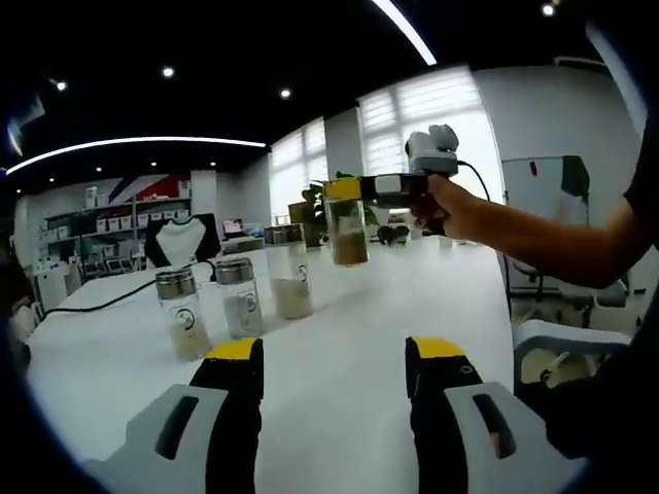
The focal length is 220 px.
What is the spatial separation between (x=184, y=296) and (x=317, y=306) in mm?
193

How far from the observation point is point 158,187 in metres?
3.515

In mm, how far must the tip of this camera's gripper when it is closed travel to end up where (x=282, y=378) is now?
75

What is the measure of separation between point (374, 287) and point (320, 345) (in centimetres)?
19.8

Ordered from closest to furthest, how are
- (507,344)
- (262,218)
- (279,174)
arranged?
(507,344) → (279,174) → (262,218)

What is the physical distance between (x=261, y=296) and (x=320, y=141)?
3.330 metres

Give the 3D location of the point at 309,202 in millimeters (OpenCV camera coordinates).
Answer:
(-136, -220, 1089)

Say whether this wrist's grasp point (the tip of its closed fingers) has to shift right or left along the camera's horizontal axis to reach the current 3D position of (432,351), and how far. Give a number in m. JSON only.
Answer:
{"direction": "right", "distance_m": 0.048}

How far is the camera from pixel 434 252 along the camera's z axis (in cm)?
67.0

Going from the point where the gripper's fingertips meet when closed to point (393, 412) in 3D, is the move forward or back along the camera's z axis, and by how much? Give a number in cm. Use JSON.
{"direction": "back", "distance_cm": 2.0}

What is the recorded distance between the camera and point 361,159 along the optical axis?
8.893ft

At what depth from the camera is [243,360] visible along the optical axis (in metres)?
0.083

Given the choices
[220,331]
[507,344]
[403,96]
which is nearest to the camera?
[507,344]

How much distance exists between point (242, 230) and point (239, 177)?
2616 mm

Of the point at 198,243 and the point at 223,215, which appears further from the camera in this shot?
the point at 223,215

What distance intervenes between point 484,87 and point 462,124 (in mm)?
585

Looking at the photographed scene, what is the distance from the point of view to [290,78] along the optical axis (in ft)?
7.561

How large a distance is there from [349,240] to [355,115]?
2.983 meters

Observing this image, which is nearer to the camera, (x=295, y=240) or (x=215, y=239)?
(x=295, y=240)

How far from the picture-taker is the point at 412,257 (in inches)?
24.21

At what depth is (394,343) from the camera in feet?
0.627

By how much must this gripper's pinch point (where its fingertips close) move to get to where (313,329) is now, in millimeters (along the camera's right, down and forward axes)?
(-23, 48, 113)

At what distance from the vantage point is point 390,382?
13.5 cm

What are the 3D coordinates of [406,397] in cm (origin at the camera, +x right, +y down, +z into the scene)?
(4.8, 10.4, 11.6)

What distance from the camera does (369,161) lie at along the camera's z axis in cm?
267.7

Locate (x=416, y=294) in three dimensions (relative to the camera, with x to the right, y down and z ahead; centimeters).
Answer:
(12.5, 7.7, 31.5)
